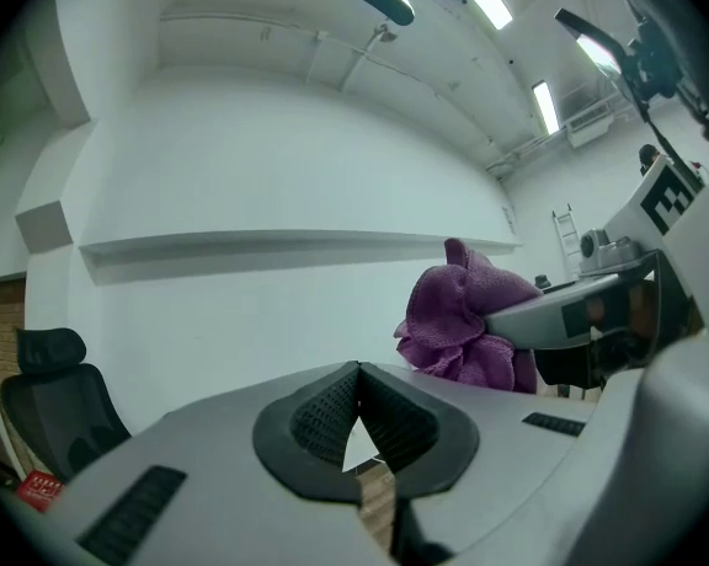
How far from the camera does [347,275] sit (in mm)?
1094

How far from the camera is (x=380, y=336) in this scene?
112.8cm

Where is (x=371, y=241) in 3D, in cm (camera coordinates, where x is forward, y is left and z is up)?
(121.2, -11.1, 27.6)

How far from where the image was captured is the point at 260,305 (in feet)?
2.77

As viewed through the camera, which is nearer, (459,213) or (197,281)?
(197,281)

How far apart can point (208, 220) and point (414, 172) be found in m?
1.55

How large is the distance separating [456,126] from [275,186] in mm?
2536

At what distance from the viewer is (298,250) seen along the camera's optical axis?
98.0 centimetres

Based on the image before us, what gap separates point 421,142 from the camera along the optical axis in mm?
1648

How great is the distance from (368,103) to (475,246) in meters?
1.91

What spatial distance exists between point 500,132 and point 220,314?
383.8 cm

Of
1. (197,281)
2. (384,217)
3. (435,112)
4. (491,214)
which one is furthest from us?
(491,214)

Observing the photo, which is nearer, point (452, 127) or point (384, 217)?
point (384, 217)

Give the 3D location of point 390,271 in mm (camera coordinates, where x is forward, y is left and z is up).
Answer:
(1249, -249, 80)

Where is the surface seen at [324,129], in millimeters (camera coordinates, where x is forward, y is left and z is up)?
(1057, 216, 1073)

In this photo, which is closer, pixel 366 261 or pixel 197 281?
pixel 197 281

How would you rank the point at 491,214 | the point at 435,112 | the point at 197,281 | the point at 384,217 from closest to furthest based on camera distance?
the point at 197,281, the point at 384,217, the point at 435,112, the point at 491,214

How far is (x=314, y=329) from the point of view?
94.8cm

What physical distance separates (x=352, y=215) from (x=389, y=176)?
0.55 m

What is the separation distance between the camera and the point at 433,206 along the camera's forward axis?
1.45 m

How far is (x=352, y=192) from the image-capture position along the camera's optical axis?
1058 millimetres

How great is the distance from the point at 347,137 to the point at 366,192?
1.680ft

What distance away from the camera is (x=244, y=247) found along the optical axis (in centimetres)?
84.8
